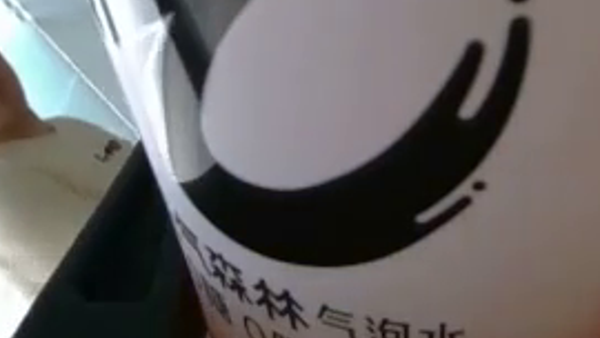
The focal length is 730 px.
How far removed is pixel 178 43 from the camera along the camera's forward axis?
56 millimetres

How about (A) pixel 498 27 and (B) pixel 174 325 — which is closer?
(A) pixel 498 27

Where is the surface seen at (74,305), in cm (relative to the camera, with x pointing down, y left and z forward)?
(1.5, 2.4, 8.1)

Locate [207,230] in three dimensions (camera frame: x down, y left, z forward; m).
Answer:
(0.006, 0.009, 0.071)

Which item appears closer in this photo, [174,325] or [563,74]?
[563,74]

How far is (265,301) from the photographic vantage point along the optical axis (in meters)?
0.073

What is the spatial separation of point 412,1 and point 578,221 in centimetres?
2.6

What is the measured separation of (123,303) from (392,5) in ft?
0.162

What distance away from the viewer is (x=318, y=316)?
0.072 metres

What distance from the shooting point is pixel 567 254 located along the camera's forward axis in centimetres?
6.3

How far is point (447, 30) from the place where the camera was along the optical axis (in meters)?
0.049

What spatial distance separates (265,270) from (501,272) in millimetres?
22

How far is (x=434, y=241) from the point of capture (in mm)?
62

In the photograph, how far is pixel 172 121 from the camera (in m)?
0.063

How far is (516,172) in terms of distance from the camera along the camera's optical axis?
56 mm

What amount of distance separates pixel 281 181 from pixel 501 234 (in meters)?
0.019

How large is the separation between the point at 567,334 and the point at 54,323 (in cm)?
5.3

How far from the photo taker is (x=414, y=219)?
61 millimetres

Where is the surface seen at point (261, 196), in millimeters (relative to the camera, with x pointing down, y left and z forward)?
(2, 3, 64)
